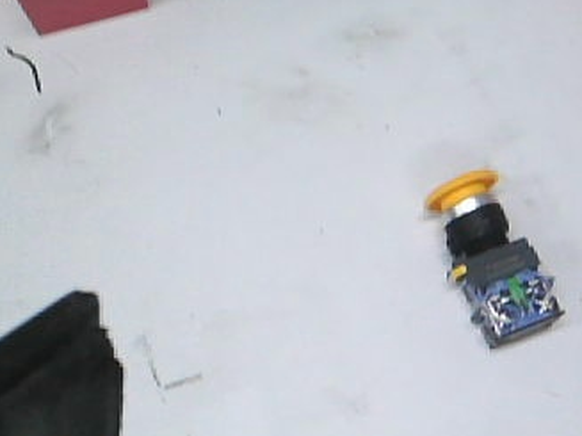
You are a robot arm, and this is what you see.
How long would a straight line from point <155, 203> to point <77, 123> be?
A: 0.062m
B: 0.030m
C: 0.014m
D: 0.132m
A
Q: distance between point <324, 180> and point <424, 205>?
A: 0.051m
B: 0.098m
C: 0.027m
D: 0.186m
A
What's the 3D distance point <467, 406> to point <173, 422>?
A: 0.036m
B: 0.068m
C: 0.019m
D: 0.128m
D
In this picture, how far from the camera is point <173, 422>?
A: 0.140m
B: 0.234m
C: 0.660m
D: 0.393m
D
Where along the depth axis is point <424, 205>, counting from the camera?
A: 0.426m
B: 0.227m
A
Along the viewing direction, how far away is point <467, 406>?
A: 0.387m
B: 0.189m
A
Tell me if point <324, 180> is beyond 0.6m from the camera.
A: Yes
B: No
B
